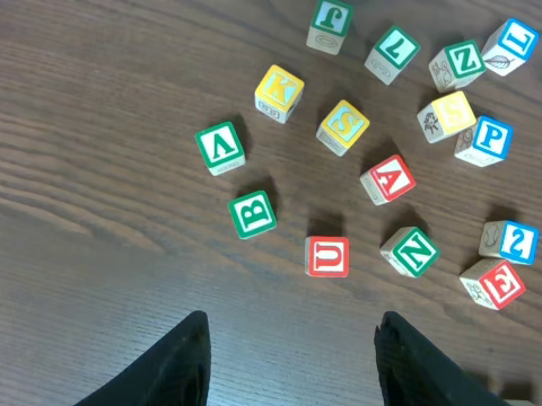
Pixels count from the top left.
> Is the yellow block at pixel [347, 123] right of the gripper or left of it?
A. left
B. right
B
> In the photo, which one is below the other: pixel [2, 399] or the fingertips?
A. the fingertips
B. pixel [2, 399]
B
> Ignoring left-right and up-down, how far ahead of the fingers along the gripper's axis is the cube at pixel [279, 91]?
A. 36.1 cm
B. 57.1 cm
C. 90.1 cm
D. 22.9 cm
D
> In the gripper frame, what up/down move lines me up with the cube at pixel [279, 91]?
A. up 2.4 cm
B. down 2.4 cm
A
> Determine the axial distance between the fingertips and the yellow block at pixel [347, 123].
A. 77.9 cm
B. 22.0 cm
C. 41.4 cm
B
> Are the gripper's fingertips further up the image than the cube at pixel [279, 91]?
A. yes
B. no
B
